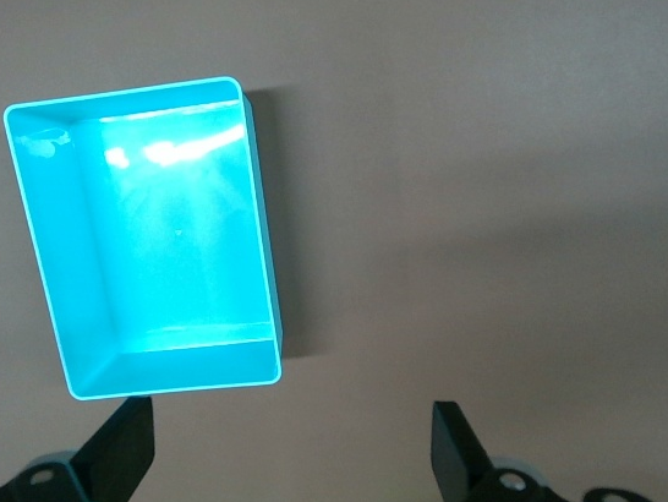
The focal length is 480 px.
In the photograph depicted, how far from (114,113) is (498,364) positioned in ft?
1.850

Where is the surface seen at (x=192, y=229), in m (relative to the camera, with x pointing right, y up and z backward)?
(-0.175, 0.026, -0.583)

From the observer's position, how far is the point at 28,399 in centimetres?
62.9

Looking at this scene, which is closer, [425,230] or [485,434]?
[425,230]

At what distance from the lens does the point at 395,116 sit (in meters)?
0.552

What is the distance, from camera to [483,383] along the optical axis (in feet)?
2.041

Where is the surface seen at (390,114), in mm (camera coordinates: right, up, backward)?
(66, 158, -551)

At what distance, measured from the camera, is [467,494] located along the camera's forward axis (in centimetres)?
11.3

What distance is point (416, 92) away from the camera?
54.6cm

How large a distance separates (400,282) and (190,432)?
350 mm

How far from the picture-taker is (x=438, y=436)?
0.144 meters

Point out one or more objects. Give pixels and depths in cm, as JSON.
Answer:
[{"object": "teal bin", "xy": [149, 238], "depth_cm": 58.5}]

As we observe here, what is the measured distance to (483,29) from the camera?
1.745 feet

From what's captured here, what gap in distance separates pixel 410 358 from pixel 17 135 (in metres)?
0.514

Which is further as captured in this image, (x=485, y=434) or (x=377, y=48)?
(x=485, y=434)

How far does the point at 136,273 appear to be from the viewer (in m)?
0.595

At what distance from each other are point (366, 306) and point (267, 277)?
0.156 m
